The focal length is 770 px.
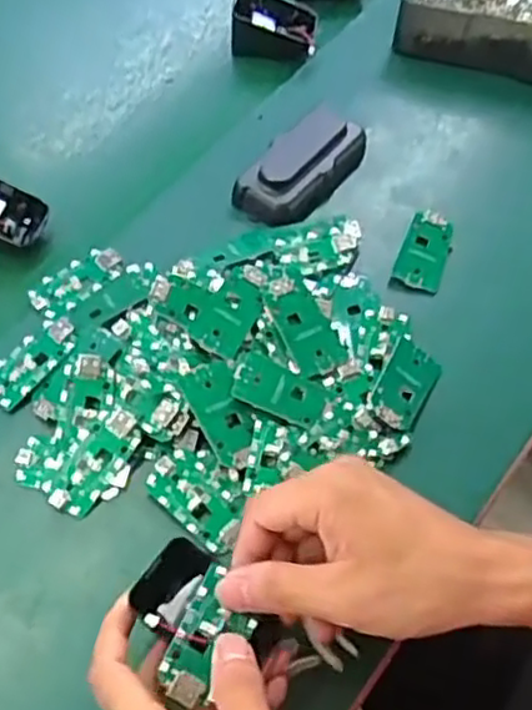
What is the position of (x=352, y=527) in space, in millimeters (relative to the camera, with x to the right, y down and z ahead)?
(37, 75, 331)

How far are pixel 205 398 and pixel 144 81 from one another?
0.329m

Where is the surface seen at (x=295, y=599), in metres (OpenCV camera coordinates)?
(0.013, 0.108, 0.334)

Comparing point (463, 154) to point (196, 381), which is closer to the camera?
point (196, 381)

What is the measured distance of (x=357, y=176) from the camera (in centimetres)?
57.4

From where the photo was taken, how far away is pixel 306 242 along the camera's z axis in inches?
20.48

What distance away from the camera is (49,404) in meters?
0.447

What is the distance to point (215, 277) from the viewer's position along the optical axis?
489mm

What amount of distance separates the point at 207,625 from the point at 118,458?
4.81 inches

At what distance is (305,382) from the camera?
1.499 feet

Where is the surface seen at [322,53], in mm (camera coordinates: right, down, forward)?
(44, -239, 638)

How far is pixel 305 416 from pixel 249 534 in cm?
10.6

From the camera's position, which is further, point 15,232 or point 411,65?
point 411,65

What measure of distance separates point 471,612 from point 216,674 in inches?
4.41

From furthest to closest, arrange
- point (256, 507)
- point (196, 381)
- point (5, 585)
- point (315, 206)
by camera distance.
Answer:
1. point (315, 206)
2. point (196, 381)
3. point (5, 585)
4. point (256, 507)

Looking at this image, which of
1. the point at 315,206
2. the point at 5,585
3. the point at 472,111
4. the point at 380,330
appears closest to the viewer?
the point at 5,585

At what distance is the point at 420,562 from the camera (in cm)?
32.6

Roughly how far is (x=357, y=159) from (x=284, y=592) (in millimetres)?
344

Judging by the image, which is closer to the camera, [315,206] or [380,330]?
[380,330]

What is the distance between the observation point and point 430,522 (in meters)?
0.340

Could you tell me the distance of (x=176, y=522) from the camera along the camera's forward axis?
0.423 meters

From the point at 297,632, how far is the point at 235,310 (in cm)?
19.6

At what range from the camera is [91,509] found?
0.424m
